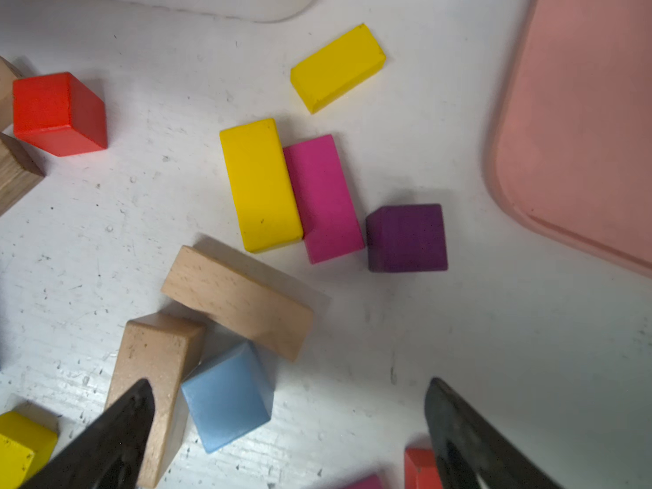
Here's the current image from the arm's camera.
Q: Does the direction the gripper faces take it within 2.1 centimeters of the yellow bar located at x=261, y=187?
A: no
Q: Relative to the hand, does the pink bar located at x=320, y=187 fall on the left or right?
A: right
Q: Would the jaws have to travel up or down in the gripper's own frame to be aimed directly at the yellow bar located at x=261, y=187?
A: up
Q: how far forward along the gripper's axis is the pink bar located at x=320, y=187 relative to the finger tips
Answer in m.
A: 0.08
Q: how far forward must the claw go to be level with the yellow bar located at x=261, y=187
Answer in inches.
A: 3
